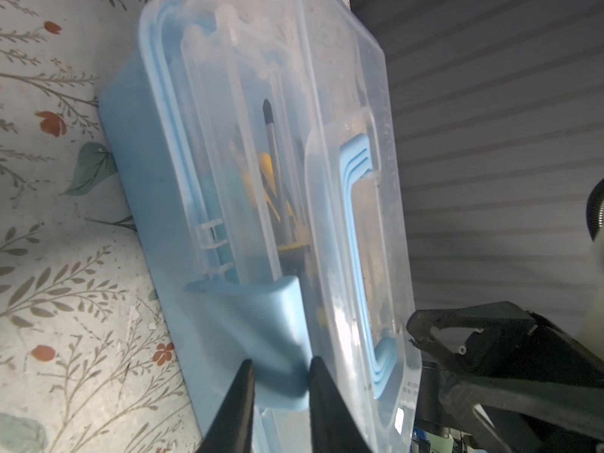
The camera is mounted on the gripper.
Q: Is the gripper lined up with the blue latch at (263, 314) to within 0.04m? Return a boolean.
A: True
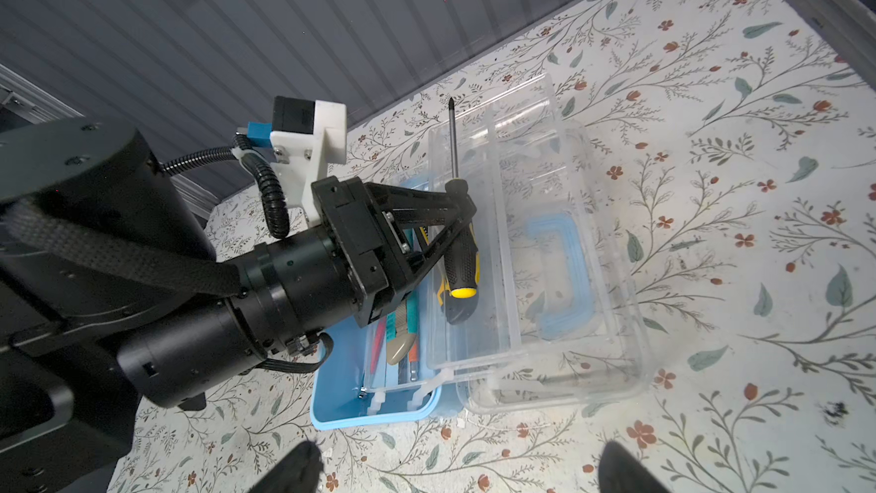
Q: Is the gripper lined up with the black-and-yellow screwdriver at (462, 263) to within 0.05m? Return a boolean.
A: True
